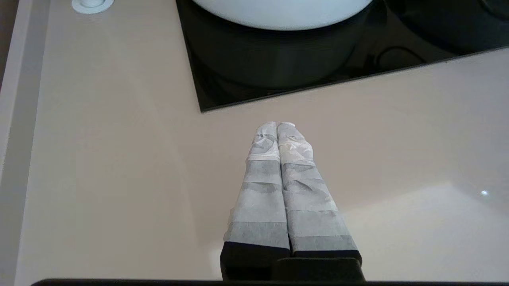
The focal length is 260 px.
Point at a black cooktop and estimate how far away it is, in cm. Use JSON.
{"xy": [255, 64], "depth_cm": 32.0}
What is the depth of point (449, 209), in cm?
25.3
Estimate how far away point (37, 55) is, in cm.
29.4
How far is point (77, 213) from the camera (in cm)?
22.6
